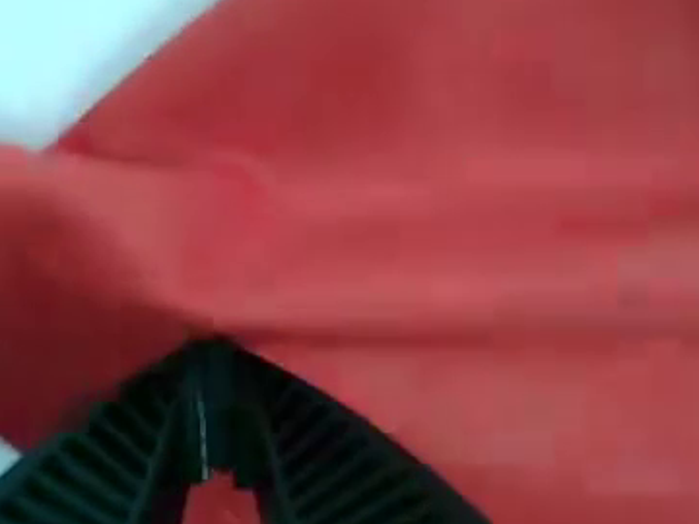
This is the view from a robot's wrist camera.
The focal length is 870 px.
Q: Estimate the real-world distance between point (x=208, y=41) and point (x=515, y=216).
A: 0.053 metres
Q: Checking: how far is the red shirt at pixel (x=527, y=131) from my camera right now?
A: 0.134 metres
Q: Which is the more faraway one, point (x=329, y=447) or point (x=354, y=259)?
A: point (x=354, y=259)
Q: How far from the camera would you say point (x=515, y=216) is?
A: 0.136 metres
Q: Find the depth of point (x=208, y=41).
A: 0.123 metres
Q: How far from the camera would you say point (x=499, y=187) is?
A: 0.136 metres
